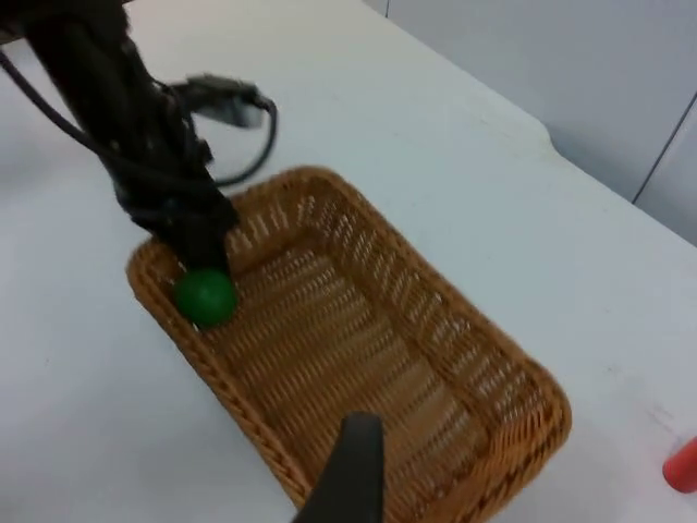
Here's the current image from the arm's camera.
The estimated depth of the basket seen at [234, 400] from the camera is 44.3 centimeters.
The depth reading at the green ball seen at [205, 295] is 50.2 centimeters.
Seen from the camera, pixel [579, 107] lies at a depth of 75.0 centimeters.
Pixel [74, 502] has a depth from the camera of 46.5 centimeters.
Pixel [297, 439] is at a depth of 49.9 centimeters.
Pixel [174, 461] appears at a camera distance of 49.0 centimeters.
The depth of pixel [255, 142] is 71.8 centimeters.
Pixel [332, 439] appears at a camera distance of 50.2 centimeters.
